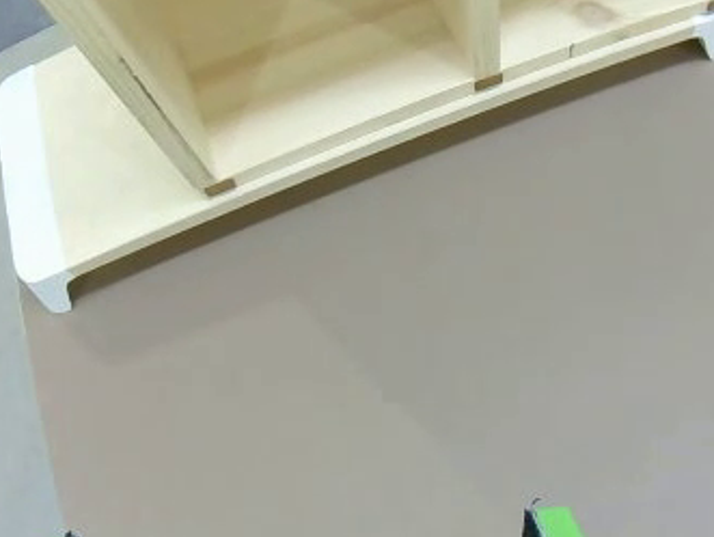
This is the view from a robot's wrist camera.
- Could you tell me how far apart the point at x=497, y=182 and the point at x=149, y=309 really are?
- 26.8cm.
- Estimate depth: the point at x=149, y=309.
- 56.1cm.
- How far does the camera sit from the point at x=639, y=434?
- 47.4cm.
- Please determine how far apart the point at x=497, y=149 and the point at x=639, y=434 are.
- 22.4cm.
- Say the depth of the point at x=346, y=52.
- 52.4cm.
- How far off is the point at x=63, y=171 from whoever took this picture?
- 55.2cm.
- how far apart the point at x=346, y=52 and the point at x=402, y=18
- 4.7cm.
- what is distance of the point at x=497, y=182 to the camera
- 54.8cm.
